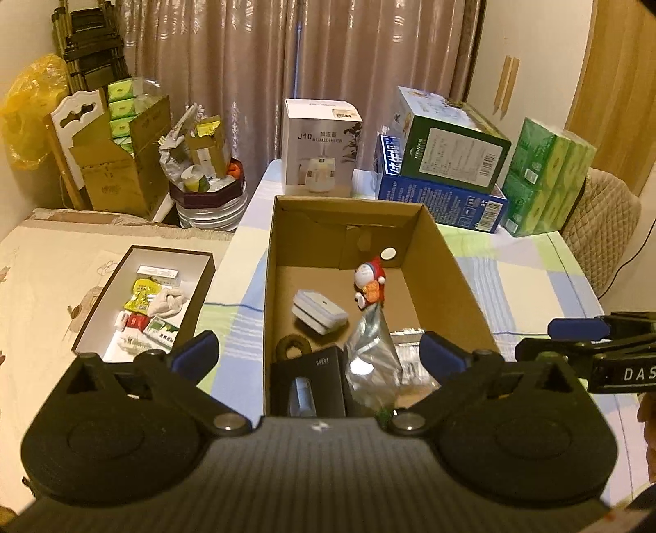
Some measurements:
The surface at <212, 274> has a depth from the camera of 29 in.
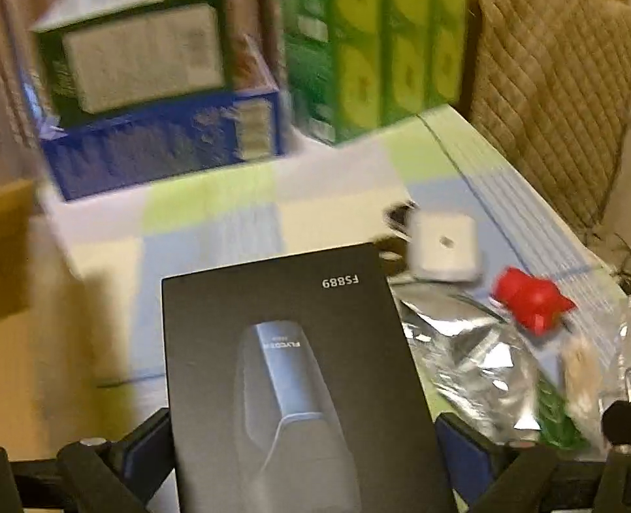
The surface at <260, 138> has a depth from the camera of 22 in.
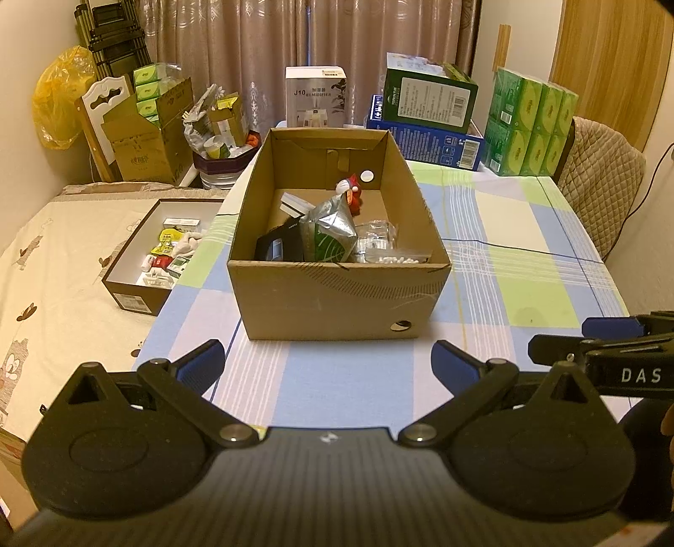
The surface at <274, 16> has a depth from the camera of 49 in.
